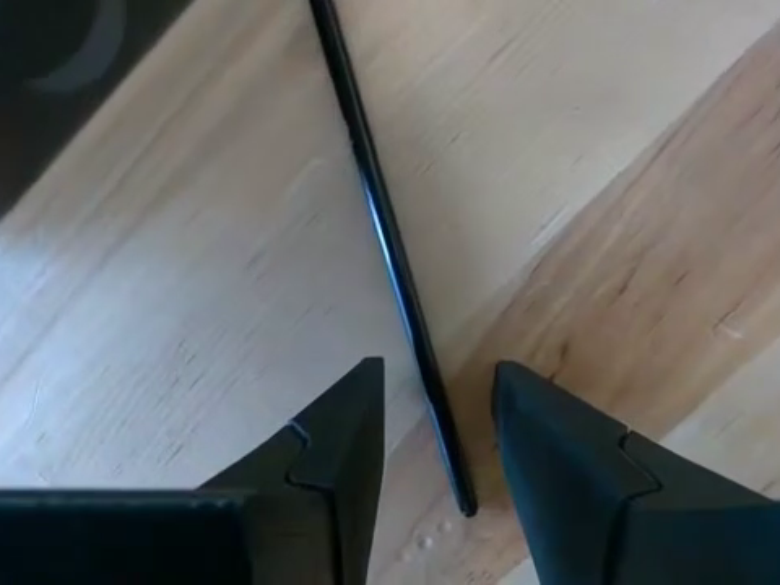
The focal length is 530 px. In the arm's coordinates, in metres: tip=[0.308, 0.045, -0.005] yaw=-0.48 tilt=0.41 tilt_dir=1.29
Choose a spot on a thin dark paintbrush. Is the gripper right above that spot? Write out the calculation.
Thin dark paintbrush: at (390, 262)
Spot straight below the gripper: (438, 388)
Error right in the image ≈ -0.008 m
Error up in the image ≈ 0.025 m
Image right, in the arm's axes = (cos(yaw), sin(yaw)) = (cos(-0.48), sin(-0.48)) = (0.887, -0.462)
Image up, in the arm's axes = (-sin(yaw), cos(yaw)) = (0.462, 0.887)
Move = error right · image right + error up · image up = -0.008 · (0.887, -0.462) + 0.025 · (0.462, 0.887) = (0.004, 0.026) m
New position = tip + move = (0.308, 0.045) + (0.004, 0.026) = (0.312, 0.071) m
Length of the move = √(0.004² + 0.026²) = 0.026 m
Lined up (within 0.02 m)? 0.026 ≥ 0.02, so no
